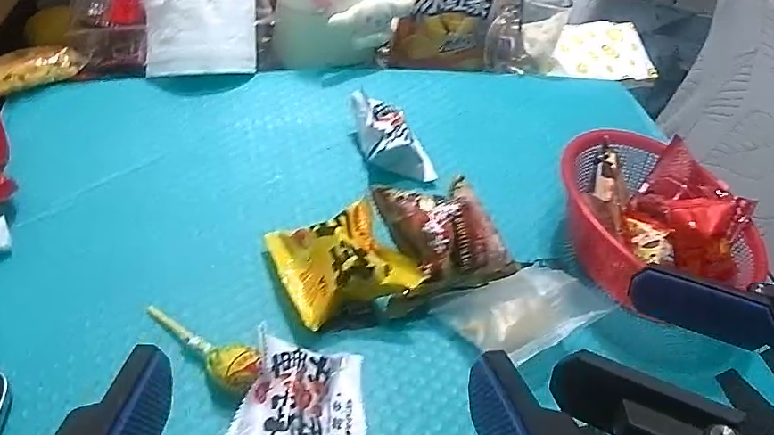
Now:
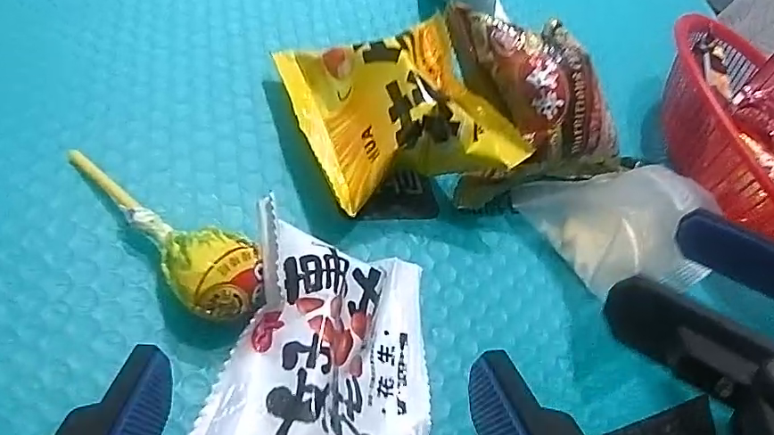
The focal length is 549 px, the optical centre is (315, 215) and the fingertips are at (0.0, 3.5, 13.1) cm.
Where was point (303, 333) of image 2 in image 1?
[281, 390]
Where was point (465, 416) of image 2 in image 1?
out of view
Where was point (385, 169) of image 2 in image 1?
[333, 301]
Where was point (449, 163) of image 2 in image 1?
[376, 291]
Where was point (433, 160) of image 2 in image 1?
[365, 291]
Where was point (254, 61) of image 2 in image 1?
[254, 240]
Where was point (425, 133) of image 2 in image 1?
[354, 276]
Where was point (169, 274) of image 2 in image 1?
[211, 370]
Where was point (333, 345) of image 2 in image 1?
[298, 396]
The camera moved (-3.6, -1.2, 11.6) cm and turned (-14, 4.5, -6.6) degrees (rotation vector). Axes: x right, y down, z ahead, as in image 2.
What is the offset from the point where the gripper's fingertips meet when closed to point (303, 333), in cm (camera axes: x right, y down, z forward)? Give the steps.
Same point in image 1: (281, 390)
Lens distortion: too large to triangulate
Depth by eye ≈ 12.3 cm
Right of the camera = (x - centre x) * depth / focal length = (303 - 315) * 12.3 / 549 = -0.3 cm
Down from the camera = (y - centre y) * depth / focal length = (333 - 215) * 12.3 / 549 = 2.6 cm
Offset = (right, down, depth) - fingertips = (-0.3, 2.6, 12.3) - (0.0, 3.5, 13.1) = (-0.3, -0.9, -0.8) cm
Between the fingers? yes
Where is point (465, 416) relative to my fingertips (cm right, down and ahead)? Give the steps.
Same point in image 1: out of view, so can't triangulate
Depth by eye ≈ 15.3 cm
Right of the camera ≈ 4.5 cm
Down from the camera ≈ 6.1 cm
Offset = (right, down, depth) - fingertips = (4.5, 6.1, 15.3) - (0.0, 3.5, 13.1) = (4.5, 2.6, 2.2) cm
Between the fingers? no
